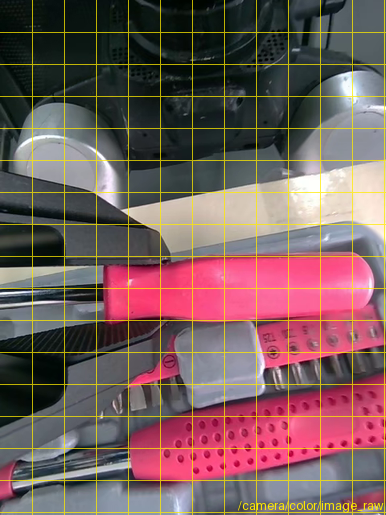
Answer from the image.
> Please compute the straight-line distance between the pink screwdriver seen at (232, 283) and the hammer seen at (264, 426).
Best guess: 5.5 cm.
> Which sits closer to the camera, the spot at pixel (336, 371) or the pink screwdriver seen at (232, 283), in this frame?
Looks like the pink screwdriver seen at (232, 283).
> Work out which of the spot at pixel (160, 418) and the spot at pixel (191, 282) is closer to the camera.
Closer: the spot at pixel (191, 282)
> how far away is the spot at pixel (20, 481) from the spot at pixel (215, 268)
I get 10.3 cm.
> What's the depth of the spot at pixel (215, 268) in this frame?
Estimated at 9.0 cm.
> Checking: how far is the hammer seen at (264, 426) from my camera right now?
The hammer seen at (264, 426) sits about 10.8 cm away.
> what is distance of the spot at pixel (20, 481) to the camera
The depth is 11.1 cm.
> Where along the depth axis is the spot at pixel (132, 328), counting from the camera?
8.0 cm or so.
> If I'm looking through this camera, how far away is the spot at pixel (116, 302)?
I'd say 8.4 cm.
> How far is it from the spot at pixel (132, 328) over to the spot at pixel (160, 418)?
About 5.8 cm.
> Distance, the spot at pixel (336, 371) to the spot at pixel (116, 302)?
That's roughly 8.7 cm.
